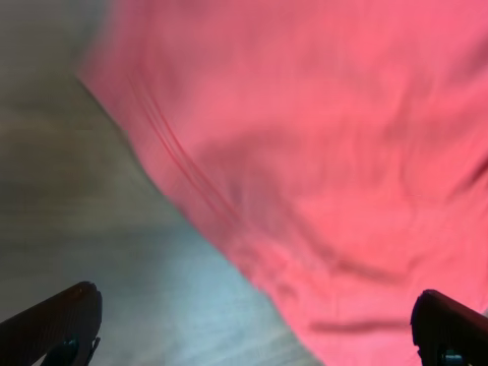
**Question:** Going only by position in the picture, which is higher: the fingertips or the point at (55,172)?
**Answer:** The point at (55,172).

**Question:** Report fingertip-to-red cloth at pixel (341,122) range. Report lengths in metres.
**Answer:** About 0.147 m.

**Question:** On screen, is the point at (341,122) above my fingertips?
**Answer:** Yes.

